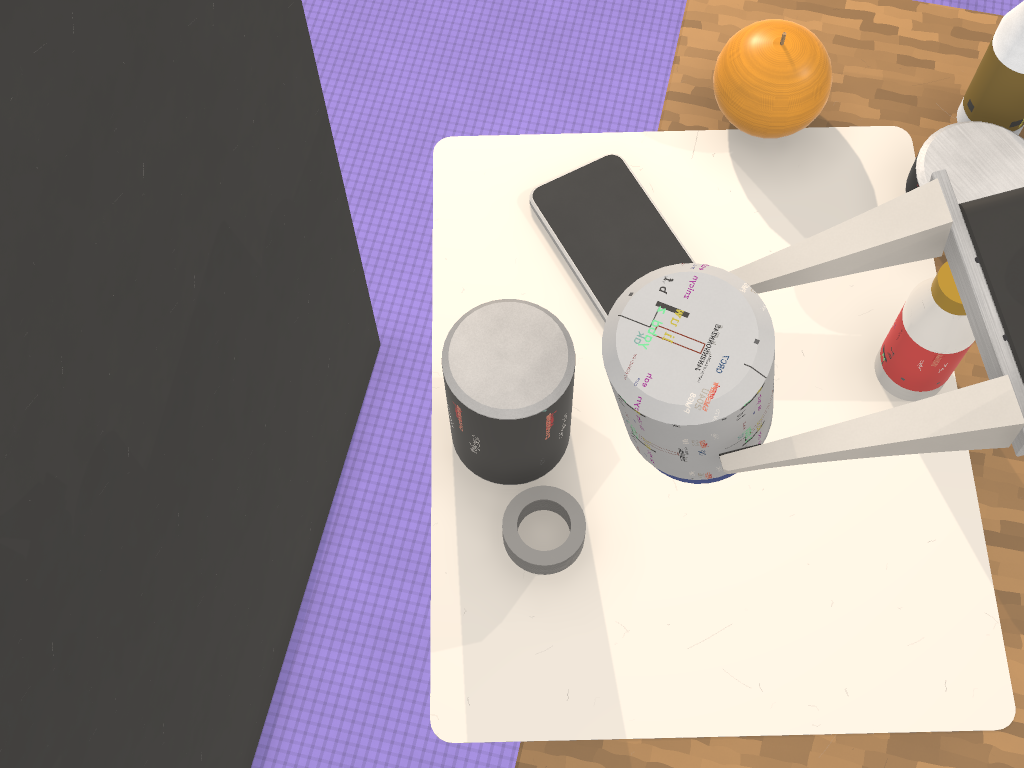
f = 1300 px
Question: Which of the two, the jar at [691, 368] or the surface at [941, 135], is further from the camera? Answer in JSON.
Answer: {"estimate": "surface at [941, 135]"}

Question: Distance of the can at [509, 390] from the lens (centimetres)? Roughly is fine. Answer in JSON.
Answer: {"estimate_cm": 71}

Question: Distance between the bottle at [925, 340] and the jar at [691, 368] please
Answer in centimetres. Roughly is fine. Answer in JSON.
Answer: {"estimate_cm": 33}

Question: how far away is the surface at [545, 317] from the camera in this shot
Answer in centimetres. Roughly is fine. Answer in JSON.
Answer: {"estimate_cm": 72}

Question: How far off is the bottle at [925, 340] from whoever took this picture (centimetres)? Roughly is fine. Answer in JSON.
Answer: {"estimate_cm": 75}

